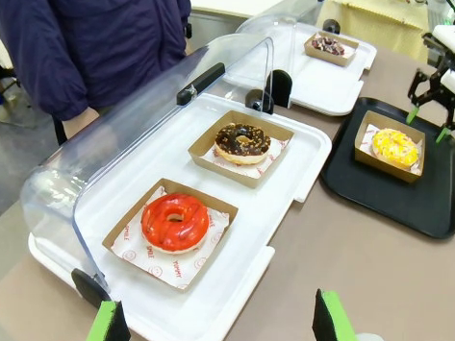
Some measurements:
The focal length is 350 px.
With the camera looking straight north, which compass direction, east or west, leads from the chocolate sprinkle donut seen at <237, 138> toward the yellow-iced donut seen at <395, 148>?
east
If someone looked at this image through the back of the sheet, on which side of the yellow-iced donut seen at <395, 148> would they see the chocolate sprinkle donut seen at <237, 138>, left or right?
right
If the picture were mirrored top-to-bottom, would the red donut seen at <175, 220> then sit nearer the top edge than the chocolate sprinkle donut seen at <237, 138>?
yes
